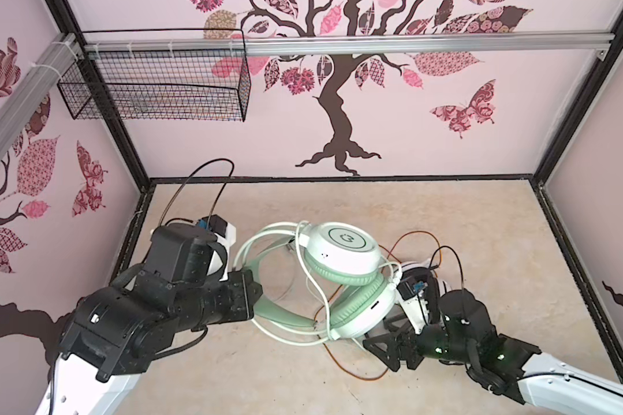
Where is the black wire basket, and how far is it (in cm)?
(201, 86), 80.7 cm
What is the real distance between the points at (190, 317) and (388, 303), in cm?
24.8
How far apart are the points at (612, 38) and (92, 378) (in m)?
1.14
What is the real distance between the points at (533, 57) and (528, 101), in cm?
13.9
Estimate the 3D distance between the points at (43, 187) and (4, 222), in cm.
12.1
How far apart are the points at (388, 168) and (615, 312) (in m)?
0.68
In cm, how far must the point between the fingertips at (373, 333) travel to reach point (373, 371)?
12.9
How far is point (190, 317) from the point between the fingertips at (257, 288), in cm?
17.8
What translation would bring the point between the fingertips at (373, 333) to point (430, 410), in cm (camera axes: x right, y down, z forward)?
11.6, 16.1, 3.2
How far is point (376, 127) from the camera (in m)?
1.16
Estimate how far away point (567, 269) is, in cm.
104.2
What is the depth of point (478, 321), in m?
0.62
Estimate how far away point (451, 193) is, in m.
1.21
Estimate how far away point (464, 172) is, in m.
1.24
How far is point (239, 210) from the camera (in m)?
1.18
